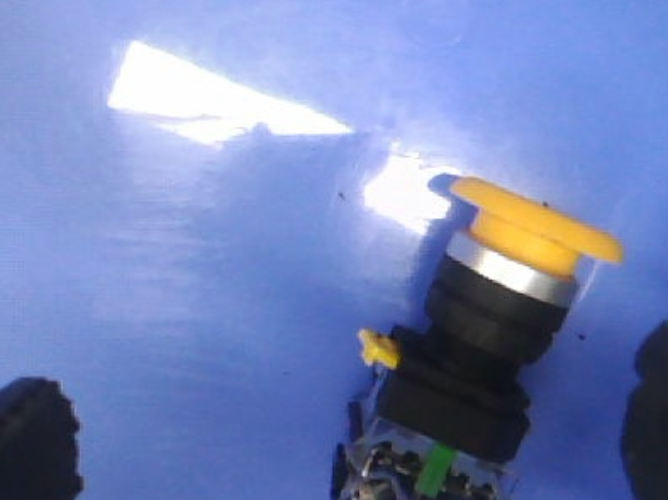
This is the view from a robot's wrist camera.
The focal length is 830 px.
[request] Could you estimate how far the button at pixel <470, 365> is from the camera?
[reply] 17.8 cm
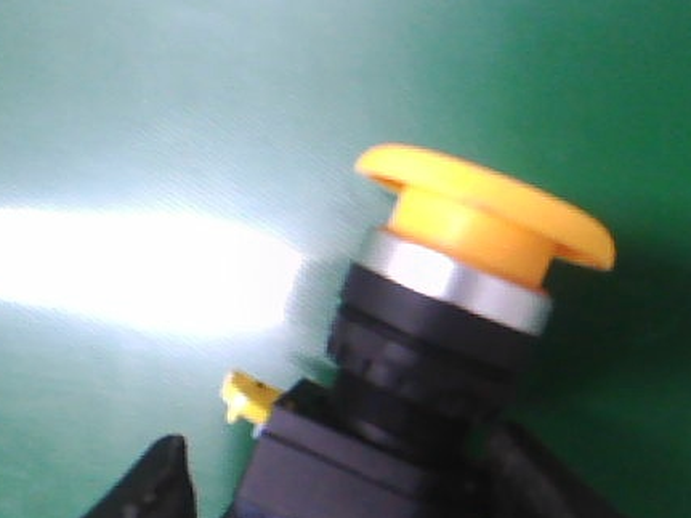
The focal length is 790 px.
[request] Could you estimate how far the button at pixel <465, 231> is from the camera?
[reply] 10.6 cm
